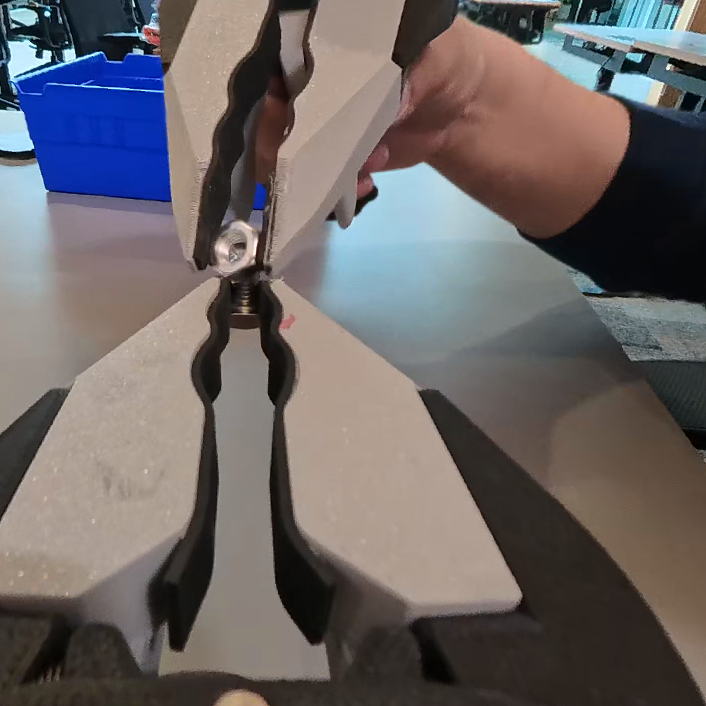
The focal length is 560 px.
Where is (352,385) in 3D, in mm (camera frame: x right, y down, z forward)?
(-1, 5, 98)

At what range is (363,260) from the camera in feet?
1.510

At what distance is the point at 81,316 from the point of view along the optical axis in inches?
13.34

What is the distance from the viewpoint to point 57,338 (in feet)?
1.031

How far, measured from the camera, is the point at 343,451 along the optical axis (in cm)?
8.5

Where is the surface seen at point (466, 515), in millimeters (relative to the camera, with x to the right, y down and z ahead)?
(13, 21, 79)

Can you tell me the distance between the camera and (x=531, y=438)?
0.309 meters

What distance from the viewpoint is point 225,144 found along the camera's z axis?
0.146 meters

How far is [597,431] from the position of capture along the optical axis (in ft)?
1.058

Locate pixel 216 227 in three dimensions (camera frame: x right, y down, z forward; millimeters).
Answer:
(-37, -33, 141)

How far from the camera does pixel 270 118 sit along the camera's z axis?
0.208m

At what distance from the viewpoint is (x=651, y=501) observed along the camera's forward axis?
0.939 ft
